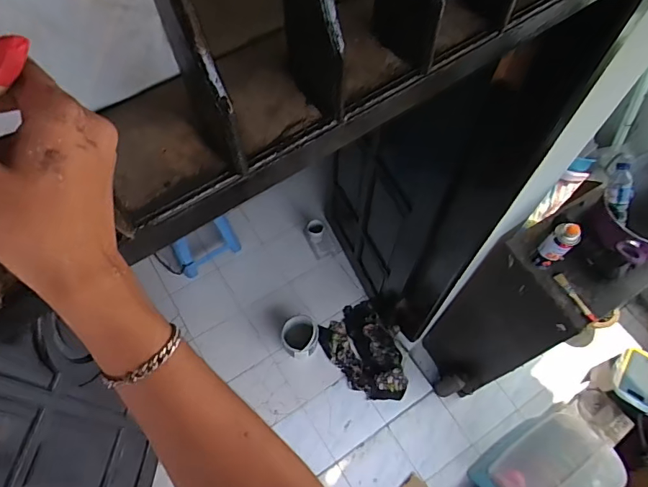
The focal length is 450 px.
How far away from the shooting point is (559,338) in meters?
1.454

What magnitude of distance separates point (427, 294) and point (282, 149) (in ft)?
5.251

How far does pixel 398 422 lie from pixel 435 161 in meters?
1.386

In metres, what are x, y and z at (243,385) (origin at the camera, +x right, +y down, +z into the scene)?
(-0.390, 0.688, 2.208)

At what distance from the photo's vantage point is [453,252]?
5.198 ft

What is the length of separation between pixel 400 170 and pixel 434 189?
190 mm

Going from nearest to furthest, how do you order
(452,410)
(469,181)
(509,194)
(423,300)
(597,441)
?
(509,194) → (469,181) → (597,441) → (423,300) → (452,410)

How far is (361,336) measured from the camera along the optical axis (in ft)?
7.865

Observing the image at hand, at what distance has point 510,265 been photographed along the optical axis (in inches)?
58.82

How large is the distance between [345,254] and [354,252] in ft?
0.335

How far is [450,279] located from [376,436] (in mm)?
974

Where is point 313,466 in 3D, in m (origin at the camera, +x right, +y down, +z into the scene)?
(-0.049, 1.047, 2.133)

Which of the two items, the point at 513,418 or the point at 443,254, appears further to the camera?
the point at 513,418

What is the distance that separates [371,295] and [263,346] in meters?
0.691

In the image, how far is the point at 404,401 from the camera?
2.266 meters

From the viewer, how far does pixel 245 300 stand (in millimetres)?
2624

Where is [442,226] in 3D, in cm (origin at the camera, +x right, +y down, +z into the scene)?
(40.8, -5.8, 156.5)

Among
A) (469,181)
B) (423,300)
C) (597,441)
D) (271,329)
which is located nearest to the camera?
(469,181)

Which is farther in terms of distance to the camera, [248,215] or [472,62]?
[248,215]

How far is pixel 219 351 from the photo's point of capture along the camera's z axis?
260.1 cm

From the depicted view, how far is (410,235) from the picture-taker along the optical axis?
1.660m

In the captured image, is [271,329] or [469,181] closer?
[469,181]

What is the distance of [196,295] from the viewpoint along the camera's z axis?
8.439 ft
